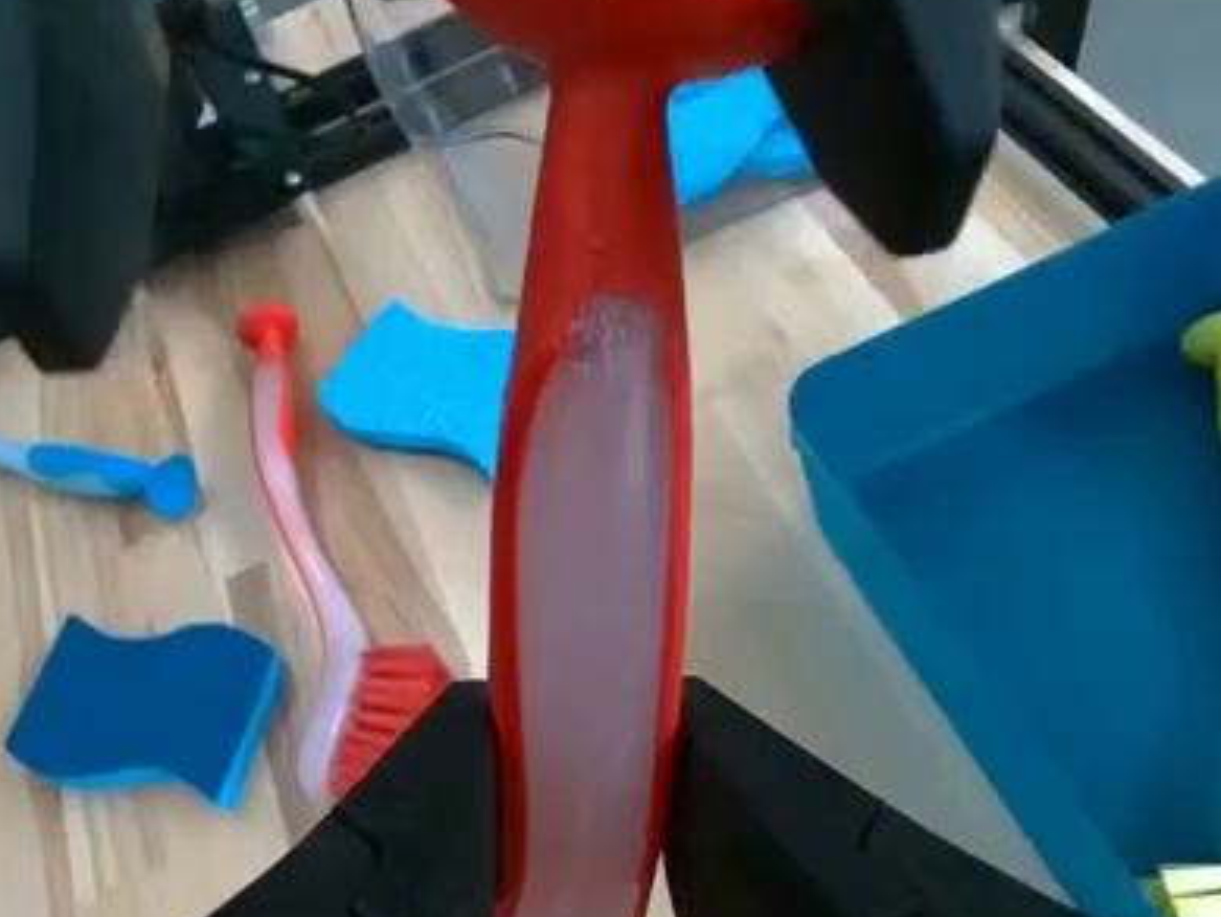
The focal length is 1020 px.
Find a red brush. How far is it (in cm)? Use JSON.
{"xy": [384, 683], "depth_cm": 37.1}
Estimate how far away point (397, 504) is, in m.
0.445
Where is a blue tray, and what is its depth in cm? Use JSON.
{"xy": [1005, 431], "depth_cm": 38.7}
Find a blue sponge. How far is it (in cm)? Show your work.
Position in the image: (145, 711)
Opposite edges: (133, 786), (154, 640)
Size in pixels = √((154 - 133)² + (786 - 640)²) = 148 px
Physical size ≈ 5.9 cm
Distance = focal length · physical size / size in pixels = 1020 · 5.9 / 148 = 40.7 cm
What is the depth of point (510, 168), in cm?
53.1
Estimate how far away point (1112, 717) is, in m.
0.327
